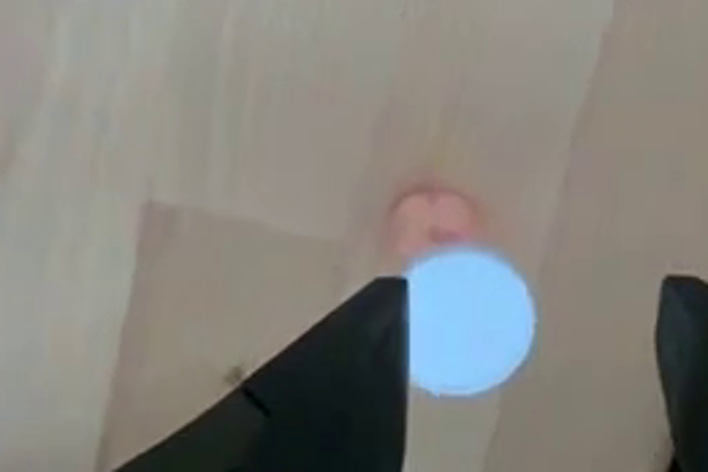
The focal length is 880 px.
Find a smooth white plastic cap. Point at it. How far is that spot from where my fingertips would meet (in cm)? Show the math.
Where the fingertips would meet: at (529, 321), depth ≈ 11.0 cm
Smooth white plastic cap: at (473, 307), depth ≈ 14.7 cm
Forward = object depth − fingertip depth = 14.7 − 11.0 = 3.7 cm
Right of the fingertips ≈ -0.6 cm
Down from the fingertips ≈ 0.4 cm
Distance = √(forward² + right² + down²) = √(3.7² + (-0.6)² + 0.4²) = 3.8 cm
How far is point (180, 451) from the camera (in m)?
0.064
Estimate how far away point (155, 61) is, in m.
0.195
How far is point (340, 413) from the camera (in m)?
0.071
